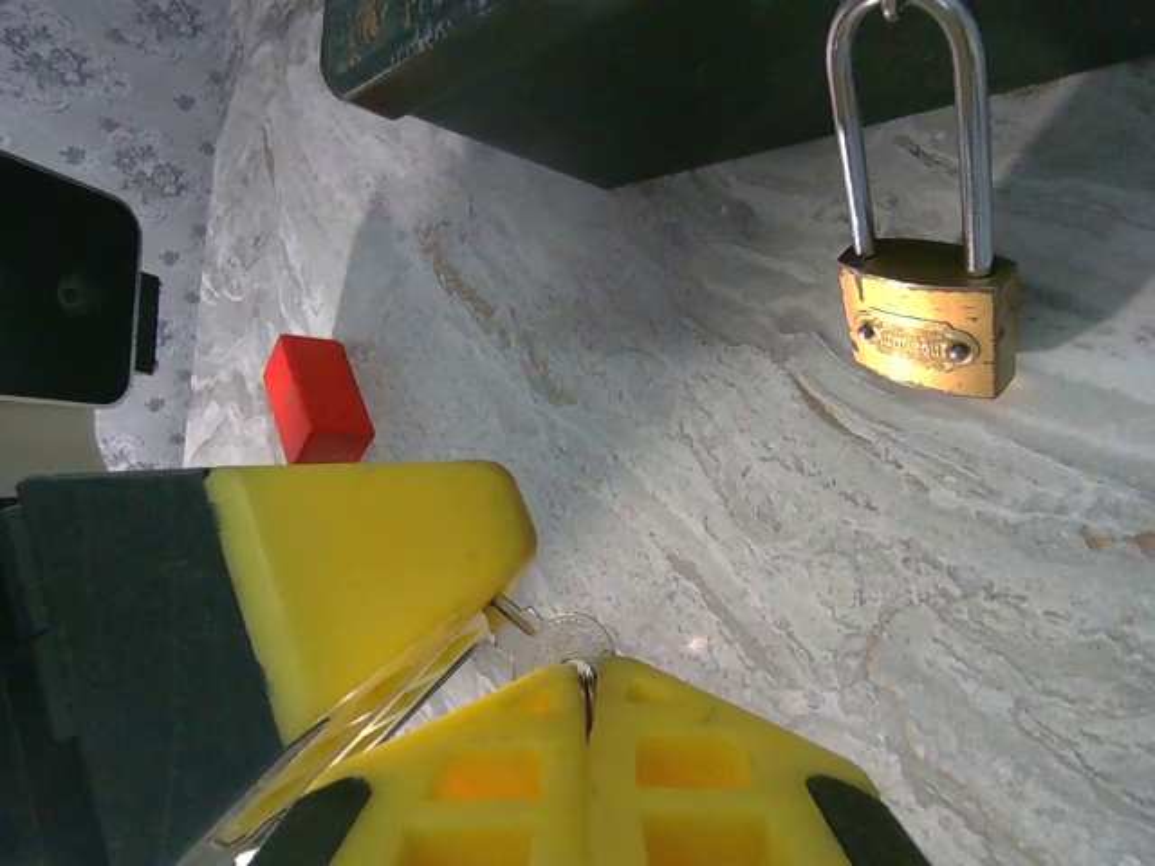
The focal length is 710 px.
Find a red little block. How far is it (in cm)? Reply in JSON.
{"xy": [314, 396], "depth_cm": 31.0}
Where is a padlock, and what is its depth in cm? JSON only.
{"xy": [932, 305], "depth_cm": 12.2}
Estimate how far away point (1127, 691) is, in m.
0.119
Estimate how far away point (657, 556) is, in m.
0.195
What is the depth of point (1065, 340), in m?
0.127
